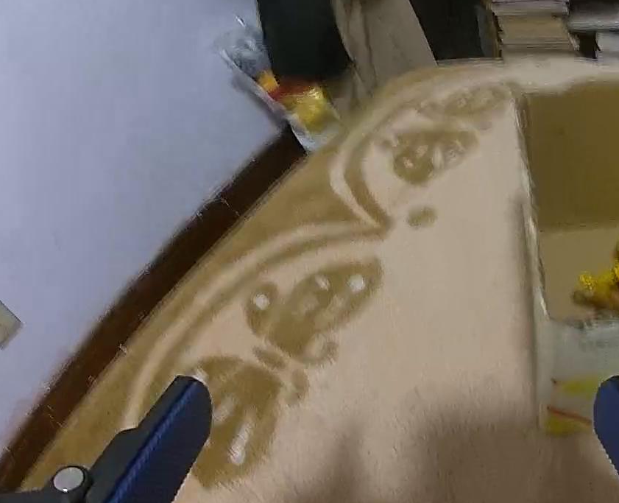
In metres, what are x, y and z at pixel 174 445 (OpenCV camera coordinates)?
(-0.031, 0.042, 0.091)

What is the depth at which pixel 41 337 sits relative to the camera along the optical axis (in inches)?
37.42

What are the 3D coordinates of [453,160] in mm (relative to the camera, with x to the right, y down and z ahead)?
(125, -81, 381)

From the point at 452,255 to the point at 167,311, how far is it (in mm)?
254

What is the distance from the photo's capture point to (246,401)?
0.293 metres

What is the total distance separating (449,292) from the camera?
0.276m

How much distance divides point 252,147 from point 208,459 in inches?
43.70

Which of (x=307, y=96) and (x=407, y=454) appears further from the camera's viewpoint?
(x=307, y=96)

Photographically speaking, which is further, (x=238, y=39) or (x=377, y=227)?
(x=238, y=39)

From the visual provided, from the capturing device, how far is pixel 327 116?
115.6cm

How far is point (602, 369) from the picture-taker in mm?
129

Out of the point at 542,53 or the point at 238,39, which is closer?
the point at 542,53

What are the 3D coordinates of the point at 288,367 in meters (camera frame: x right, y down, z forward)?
(-0.015, 0.077, 0.297)

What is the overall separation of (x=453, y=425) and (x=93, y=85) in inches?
40.09

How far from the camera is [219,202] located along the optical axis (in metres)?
1.247

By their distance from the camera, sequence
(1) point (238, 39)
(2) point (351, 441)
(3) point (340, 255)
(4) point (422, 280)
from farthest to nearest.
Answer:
(1) point (238, 39)
(3) point (340, 255)
(4) point (422, 280)
(2) point (351, 441)

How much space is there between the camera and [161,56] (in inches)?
39.57

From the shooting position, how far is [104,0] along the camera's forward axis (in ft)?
2.812

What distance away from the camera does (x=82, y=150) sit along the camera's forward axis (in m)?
0.940

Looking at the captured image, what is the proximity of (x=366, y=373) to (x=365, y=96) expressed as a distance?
39.56 inches

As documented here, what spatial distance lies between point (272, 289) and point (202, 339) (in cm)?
7.0

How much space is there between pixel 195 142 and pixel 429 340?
102.9cm

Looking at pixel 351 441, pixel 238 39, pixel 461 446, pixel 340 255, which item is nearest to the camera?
pixel 461 446
